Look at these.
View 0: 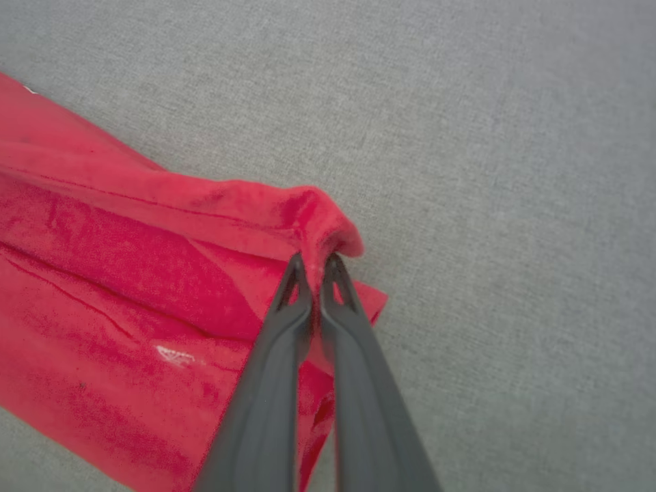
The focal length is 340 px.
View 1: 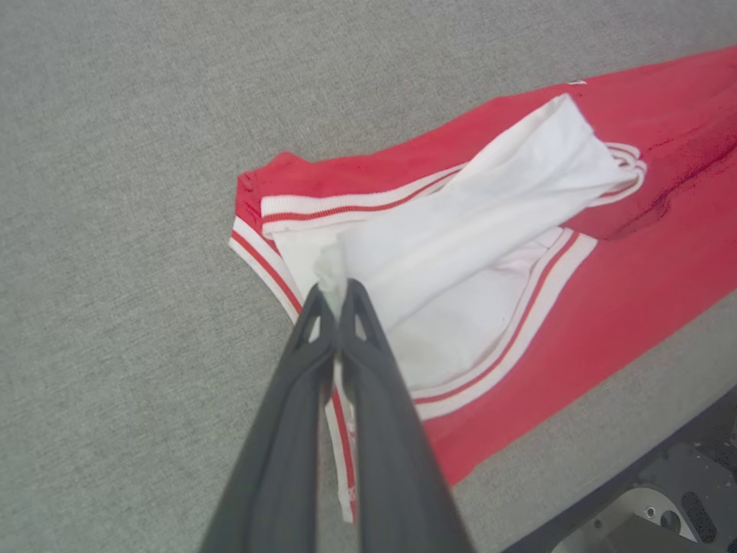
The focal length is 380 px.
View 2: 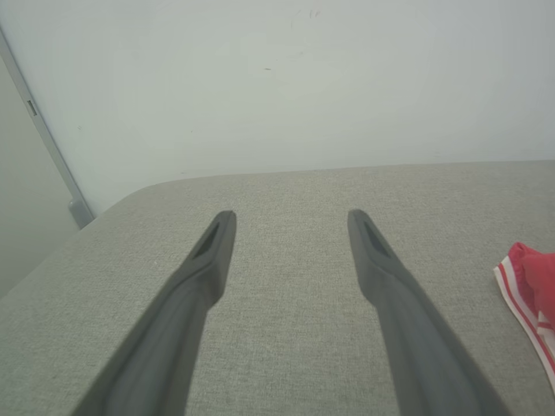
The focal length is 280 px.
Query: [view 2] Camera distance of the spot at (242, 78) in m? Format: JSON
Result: {"estimate_m": 0.623}
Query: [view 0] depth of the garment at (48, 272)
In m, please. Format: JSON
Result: {"estimate_m": 0.166}
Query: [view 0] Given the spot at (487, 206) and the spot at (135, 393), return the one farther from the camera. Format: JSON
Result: {"estimate": "spot at (487, 206)"}
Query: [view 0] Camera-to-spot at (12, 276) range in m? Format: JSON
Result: {"estimate_m": 0.165}
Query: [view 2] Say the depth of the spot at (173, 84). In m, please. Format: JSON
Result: {"estimate_m": 0.658}
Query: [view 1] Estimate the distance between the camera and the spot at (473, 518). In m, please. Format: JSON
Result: {"estimate_m": 0.202}
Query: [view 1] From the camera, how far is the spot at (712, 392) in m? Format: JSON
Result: {"estimate_m": 0.236}
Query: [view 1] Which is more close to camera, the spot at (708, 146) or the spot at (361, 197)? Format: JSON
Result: {"estimate": "spot at (361, 197)"}
